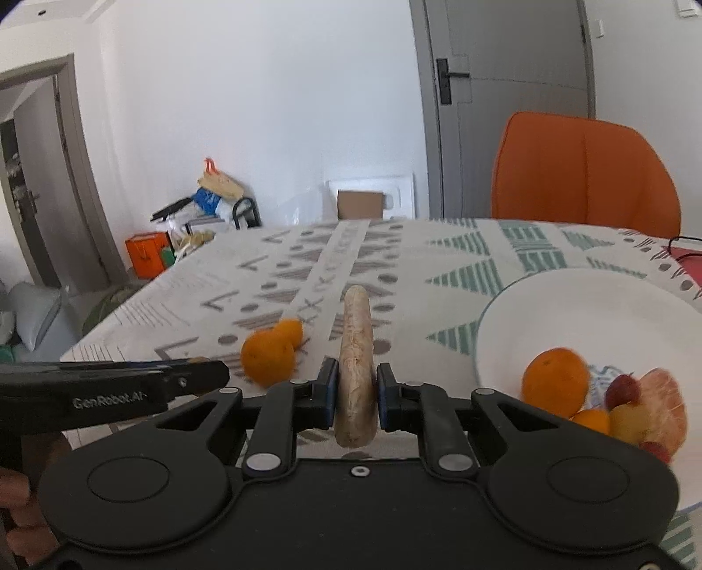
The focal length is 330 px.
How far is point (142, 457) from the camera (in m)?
0.049
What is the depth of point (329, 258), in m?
0.376
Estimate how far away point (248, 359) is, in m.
0.204
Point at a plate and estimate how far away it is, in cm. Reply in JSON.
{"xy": [548, 302], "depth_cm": 21.3}
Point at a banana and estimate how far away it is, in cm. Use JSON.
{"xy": [356, 364], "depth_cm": 12.1}
